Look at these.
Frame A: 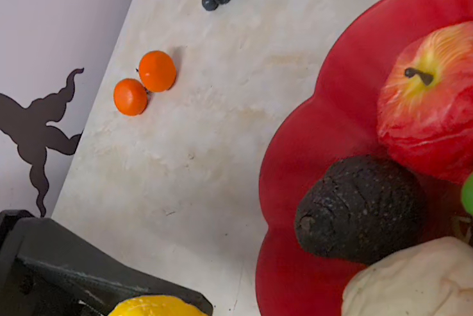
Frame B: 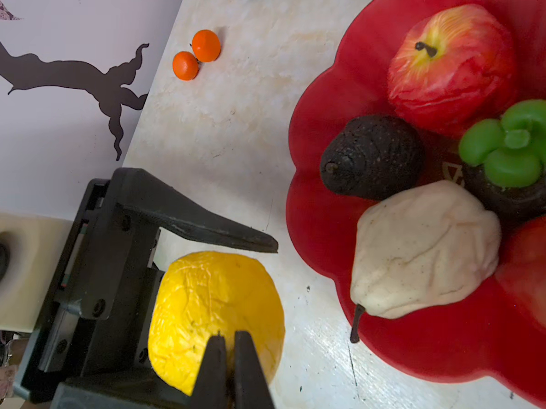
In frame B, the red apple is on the right.
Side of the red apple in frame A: right.
